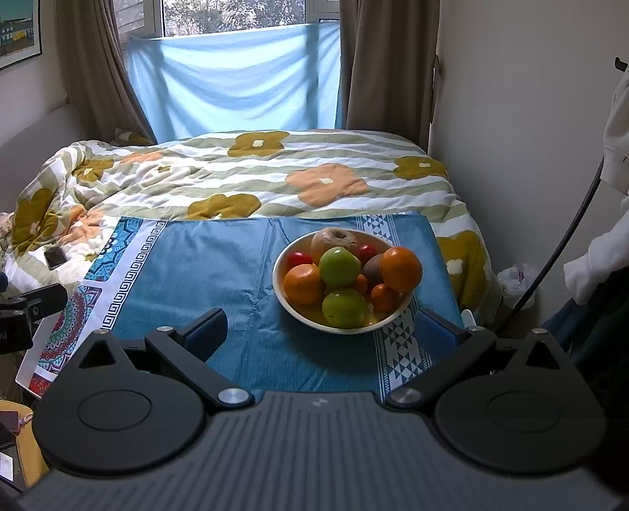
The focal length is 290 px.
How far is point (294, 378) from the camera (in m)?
0.32
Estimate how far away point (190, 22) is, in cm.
119.4
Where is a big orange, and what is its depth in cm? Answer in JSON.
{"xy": [400, 267], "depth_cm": 36.3}
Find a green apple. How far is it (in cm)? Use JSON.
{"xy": [344, 307], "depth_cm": 34.4}
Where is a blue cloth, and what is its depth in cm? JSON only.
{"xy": [278, 77], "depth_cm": 147.3}
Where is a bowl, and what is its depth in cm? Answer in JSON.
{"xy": [302, 243], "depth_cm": 46.3}
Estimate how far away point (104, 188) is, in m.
1.01
